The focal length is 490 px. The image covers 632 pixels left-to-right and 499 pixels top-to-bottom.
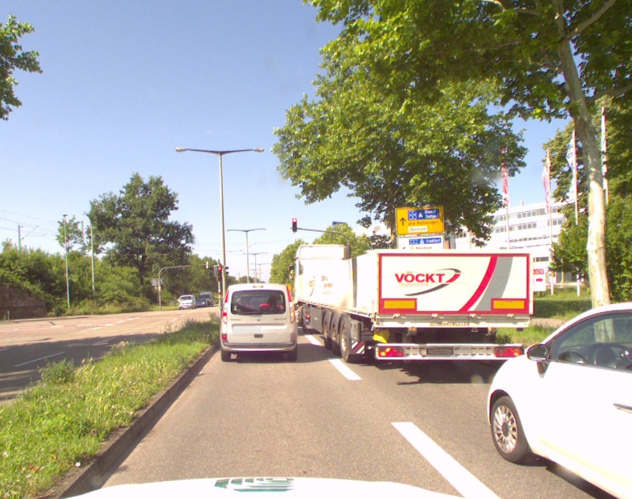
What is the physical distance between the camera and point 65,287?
48.6m

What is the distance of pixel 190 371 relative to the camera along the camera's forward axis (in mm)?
8759

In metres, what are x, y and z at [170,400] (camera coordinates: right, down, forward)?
(-2.14, 2.14, 6.68)

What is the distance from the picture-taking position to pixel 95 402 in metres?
5.46

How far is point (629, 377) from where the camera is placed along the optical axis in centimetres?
328

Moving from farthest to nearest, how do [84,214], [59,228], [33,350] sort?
[84,214], [59,228], [33,350]

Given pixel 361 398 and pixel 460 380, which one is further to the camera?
pixel 460 380

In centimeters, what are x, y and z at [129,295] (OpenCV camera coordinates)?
(-2451, 575, 6031)

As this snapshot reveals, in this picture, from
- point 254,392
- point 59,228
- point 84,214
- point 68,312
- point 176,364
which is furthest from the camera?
point 84,214

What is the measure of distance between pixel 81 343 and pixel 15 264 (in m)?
35.8

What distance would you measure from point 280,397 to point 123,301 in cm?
5193

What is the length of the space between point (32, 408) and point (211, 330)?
37.6 ft

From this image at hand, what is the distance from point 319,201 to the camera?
2470 centimetres

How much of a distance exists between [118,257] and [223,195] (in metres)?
53.7

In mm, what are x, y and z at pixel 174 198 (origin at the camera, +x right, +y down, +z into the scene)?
(-22994, -7966, 76053)

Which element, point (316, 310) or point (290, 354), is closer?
point (290, 354)

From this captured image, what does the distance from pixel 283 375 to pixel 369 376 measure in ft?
5.11

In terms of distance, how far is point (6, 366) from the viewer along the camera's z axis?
11.3 metres

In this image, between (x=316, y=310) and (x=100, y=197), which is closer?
(x=316, y=310)

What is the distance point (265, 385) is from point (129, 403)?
2735mm

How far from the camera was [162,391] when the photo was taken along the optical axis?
6554 mm

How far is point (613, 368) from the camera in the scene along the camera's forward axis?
3.41 meters

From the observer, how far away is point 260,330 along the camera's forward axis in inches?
417
